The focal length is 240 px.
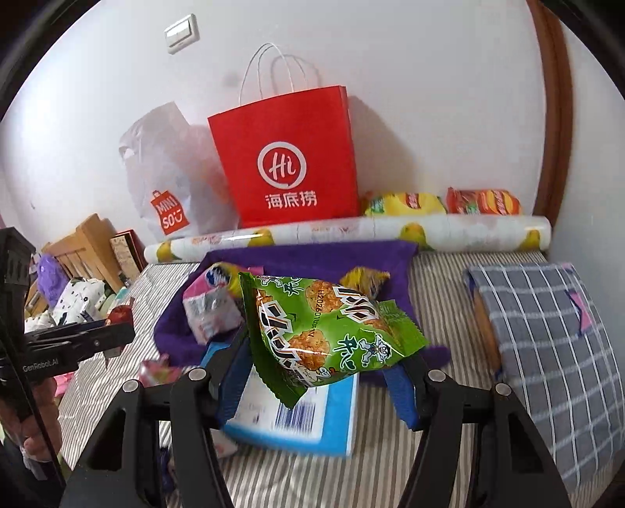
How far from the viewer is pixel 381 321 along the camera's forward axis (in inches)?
3.43

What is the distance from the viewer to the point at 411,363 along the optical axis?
7.9 centimetres

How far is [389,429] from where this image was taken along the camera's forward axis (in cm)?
18.5

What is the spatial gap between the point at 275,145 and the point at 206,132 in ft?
0.697

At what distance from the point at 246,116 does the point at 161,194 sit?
0.240m

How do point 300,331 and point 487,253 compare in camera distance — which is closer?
point 300,331

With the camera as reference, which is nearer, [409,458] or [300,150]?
[409,458]

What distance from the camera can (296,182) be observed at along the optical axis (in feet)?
1.253

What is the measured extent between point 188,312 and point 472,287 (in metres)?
0.389

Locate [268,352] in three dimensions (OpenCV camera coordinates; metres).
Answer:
(-0.022, 0.039, 0.102)

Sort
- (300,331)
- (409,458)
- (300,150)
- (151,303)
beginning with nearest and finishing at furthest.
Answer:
(300,331) < (409,458) < (300,150) < (151,303)

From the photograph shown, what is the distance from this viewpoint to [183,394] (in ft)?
0.201

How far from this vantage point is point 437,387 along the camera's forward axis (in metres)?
0.066

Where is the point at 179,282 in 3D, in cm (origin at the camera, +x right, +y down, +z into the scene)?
(-27.7, 3.4, 43.0)

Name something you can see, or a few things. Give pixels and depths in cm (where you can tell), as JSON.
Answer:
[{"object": "blue box", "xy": [332, 426], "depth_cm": 15.2}, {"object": "green snack bag", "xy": [324, 328], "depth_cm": 9.0}, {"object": "grey checked folded cloth", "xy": [547, 332]}]

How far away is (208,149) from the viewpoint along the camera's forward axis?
421 mm

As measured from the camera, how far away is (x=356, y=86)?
1.155 ft

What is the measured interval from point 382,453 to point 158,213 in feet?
1.888
